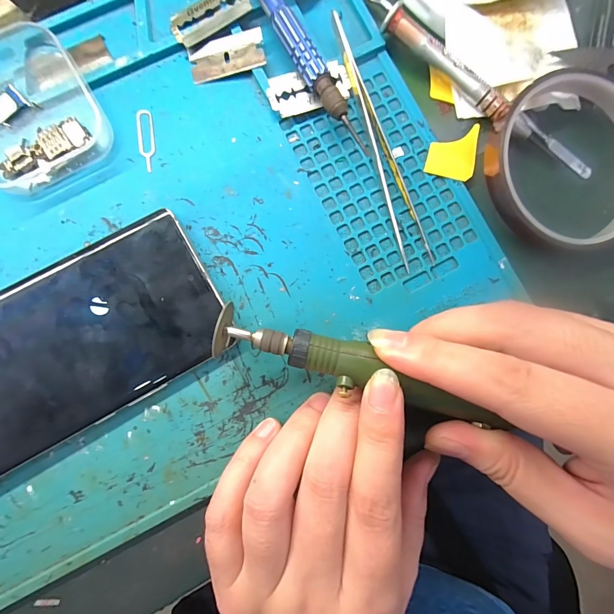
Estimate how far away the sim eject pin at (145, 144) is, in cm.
16.3
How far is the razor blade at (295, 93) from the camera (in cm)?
16.5
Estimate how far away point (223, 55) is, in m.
0.163
